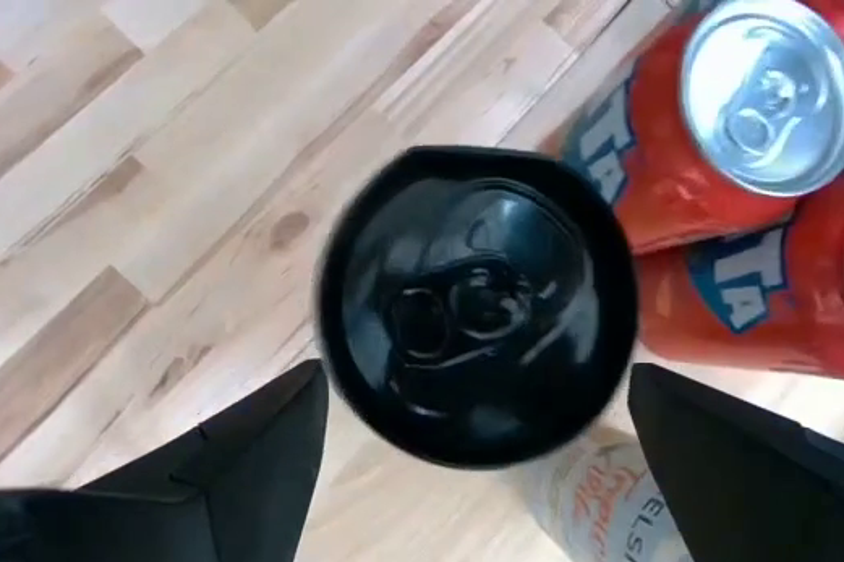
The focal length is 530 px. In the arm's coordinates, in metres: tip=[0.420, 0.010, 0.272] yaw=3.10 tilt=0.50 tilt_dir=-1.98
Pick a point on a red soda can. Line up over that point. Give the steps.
Red soda can: pixel (815, 293)
Where the gripper would land: (384, 357)
Offset right in the picture ≈ 0.099 m
Offset up in the picture ≈ 0.022 m
Picture right, in the arm's axes = (cos(yaw), sin(yaw)) = (cos(3.10), sin(3.10)) = (-0.999, 0.042)
Picture up, in the arm's axes = (-sin(yaw), cos(yaw)) = (-0.042, -0.999)
Move = offset right * picture right + offset up * picture up = 0.099 * (-0.999, 0.042) + 0.022 * (-0.042, -0.999) = (-0.100, -0.018) m
Goal = tip + move = (0.420, 0.010) + (-0.100, -0.018) = (0.320, -0.008) m
Length of the move = sqrt((-0.100)^2 + (-0.018)^2) = 0.102 m
Lined up before the move (within 0.02 m)? 0.102 >= 0.02, so no
